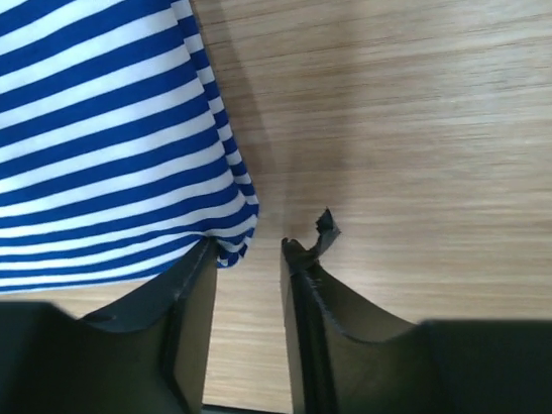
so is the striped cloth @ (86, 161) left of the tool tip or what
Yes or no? yes
